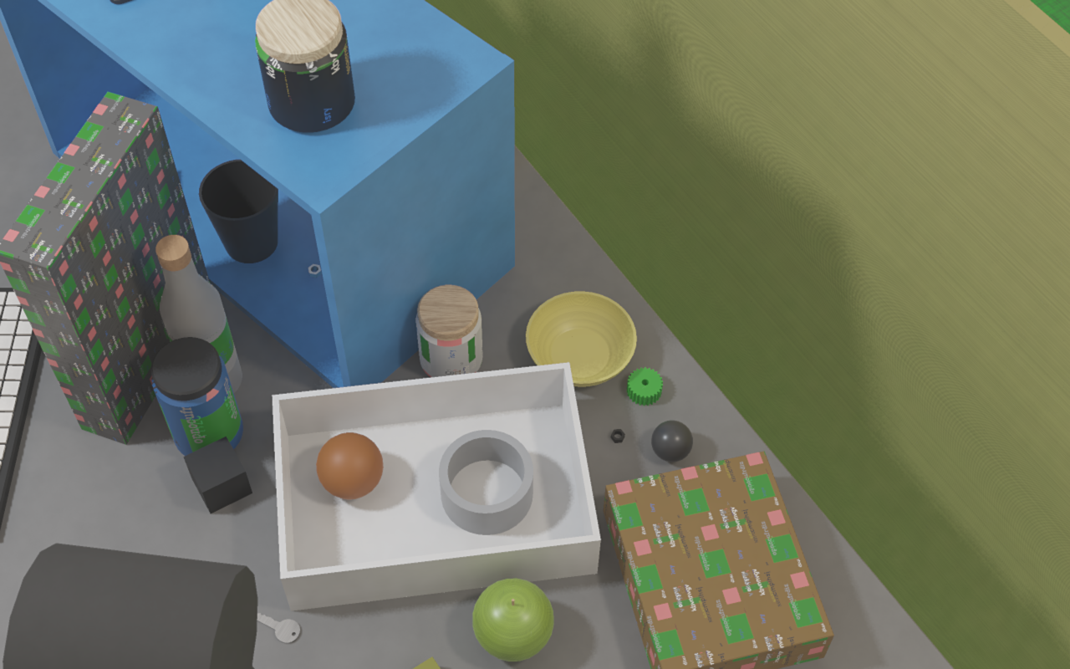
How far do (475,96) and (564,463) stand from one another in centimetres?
39.2

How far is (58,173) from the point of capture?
134.0 centimetres

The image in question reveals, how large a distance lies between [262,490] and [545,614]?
332 millimetres

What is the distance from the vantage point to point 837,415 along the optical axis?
6.650 feet

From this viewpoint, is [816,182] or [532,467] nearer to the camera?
[532,467]

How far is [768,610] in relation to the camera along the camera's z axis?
138.5cm

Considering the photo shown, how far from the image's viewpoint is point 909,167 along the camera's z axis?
161.6 centimetres

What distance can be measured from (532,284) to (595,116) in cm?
66.3

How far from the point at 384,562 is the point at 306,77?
45.0 cm

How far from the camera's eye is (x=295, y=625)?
1430 mm

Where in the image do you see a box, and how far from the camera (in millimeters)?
(715, 569), 1408 millimeters

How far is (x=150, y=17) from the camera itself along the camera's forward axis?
56.22 inches

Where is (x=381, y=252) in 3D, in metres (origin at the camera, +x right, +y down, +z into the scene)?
(-0.146, -0.079, 1.421)

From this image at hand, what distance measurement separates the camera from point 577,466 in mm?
1485

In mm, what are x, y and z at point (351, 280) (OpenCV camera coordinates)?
(-173, -51, 1409)

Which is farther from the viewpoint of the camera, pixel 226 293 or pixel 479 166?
pixel 226 293

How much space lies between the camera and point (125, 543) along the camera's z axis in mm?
1479
